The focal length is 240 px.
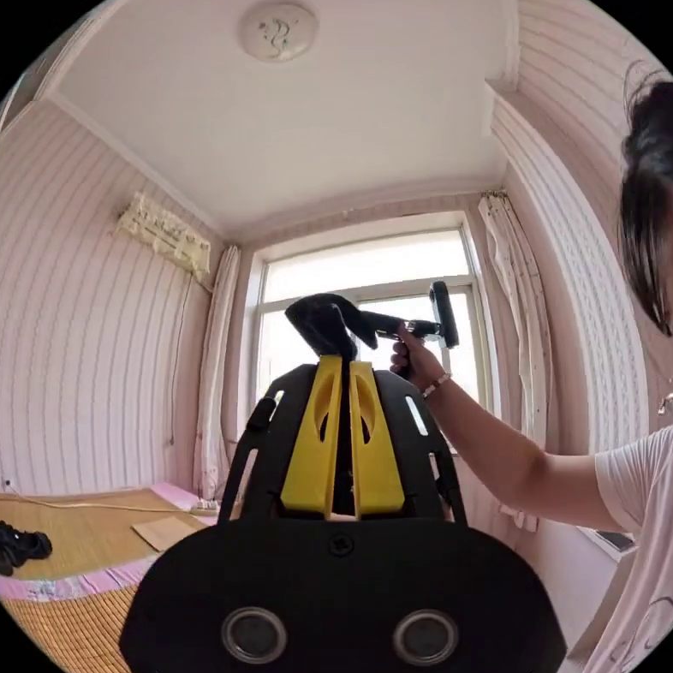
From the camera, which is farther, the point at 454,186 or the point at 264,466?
the point at 454,186

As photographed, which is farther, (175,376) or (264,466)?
(175,376)

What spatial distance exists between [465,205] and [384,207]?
79.2 centimetres

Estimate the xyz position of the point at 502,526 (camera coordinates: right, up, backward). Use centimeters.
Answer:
(121.4, -137.7, -115.4)

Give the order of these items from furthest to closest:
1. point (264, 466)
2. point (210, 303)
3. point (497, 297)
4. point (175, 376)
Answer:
point (210, 303)
point (175, 376)
point (497, 297)
point (264, 466)

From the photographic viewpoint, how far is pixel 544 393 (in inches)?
46.12

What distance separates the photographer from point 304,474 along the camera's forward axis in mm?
66

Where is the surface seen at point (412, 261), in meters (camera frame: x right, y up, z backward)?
(0.737, 0.748, -2.259)

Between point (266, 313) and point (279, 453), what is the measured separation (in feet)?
9.044

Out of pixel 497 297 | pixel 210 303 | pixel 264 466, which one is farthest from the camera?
pixel 210 303

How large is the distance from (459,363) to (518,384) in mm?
536

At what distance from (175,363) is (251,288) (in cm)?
116.6

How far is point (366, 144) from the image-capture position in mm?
1615

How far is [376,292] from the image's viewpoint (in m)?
2.324

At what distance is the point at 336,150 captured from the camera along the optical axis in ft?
5.566

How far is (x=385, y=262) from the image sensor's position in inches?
93.44

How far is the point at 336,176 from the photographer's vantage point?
6.467ft

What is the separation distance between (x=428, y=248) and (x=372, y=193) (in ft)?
2.524

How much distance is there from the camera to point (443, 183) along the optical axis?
188.0 centimetres

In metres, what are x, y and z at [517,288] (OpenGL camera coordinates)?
(1.305, 0.379, -1.441)

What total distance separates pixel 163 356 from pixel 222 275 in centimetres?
114.0

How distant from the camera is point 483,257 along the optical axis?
1.717 meters

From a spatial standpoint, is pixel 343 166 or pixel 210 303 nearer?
pixel 343 166
